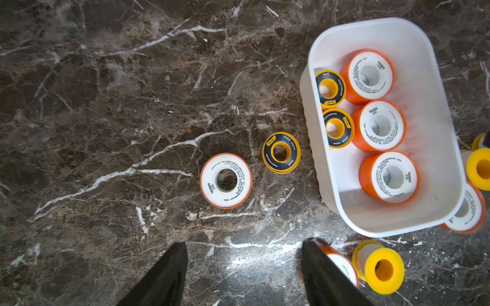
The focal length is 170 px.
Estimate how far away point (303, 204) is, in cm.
26.2
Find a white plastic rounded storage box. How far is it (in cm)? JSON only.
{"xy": [393, 36], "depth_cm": 23.6}
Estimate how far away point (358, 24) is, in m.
0.216
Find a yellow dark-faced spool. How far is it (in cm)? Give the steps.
Location: (281, 138)
Endpoints: (261, 152), (300, 152)
Size in the image = 300 − 261 = 39 px
Real size ≈ 5.7 cm
Distance from the camera = focal length × real size / size in the image = 170 × 5.7 / 39 = 24.8 cm
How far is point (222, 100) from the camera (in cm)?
26.9
